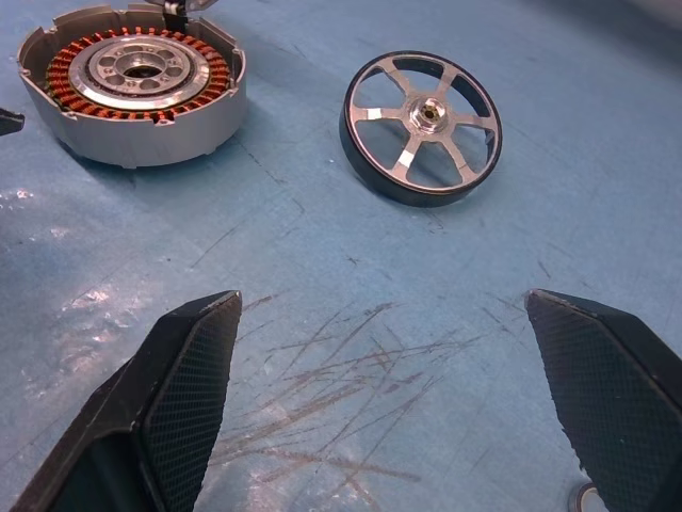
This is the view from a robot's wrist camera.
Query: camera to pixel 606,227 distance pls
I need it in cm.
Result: about 22.9 cm
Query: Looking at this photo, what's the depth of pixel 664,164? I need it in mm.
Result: about 276 mm
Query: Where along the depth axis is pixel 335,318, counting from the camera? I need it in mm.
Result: about 170 mm
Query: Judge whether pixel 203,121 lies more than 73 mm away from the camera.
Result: yes
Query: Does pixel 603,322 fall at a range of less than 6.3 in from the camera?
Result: yes
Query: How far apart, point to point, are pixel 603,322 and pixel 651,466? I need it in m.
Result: about 0.023 m
